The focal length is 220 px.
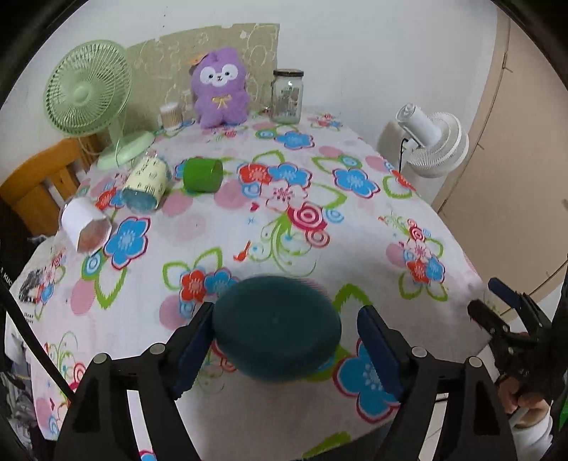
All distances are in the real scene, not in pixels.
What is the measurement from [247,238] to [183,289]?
97 millimetres

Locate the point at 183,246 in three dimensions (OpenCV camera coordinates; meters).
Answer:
(-0.126, -0.001, 0.248)

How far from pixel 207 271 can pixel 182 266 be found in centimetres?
3.2

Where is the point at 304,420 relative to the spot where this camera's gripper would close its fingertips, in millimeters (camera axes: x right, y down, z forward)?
(17, 115, 14)

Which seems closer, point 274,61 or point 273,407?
point 273,407

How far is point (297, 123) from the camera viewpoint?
0.486m

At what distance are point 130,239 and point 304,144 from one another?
0.364 metres

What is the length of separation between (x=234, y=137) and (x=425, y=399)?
506mm

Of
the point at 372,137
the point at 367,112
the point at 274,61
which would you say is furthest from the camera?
the point at 372,137

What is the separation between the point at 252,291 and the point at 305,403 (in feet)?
0.425

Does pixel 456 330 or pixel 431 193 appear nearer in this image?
pixel 456 330

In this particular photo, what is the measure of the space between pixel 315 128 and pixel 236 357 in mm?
521

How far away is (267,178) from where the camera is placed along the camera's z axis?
1.094 feet

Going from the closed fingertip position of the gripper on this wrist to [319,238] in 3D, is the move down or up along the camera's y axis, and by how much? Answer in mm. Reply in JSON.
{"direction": "up", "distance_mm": 45}

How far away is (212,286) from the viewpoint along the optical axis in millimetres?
219

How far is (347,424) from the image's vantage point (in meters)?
0.141

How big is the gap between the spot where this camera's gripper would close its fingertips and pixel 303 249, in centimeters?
12.8

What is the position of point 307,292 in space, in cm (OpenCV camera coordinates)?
(1.1, 2.2, 10.5)

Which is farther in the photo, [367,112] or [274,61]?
[367,112]

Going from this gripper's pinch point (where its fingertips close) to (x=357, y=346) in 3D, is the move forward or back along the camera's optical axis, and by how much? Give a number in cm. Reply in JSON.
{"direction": "forward", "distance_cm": 5.7}

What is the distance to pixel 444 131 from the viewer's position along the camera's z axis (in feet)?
1.722

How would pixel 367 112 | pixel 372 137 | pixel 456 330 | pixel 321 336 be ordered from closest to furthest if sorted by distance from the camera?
pixel 321 336 → pixel 456 330 → pixel 367 112 → pixel 372 137

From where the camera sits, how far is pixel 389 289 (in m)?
0.226

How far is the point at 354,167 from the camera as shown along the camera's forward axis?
37.0 centimetres

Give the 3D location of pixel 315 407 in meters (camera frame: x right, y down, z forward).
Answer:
(0.026, 0.140, 0.152)

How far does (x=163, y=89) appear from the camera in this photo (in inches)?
15.87

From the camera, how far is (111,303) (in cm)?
19.3
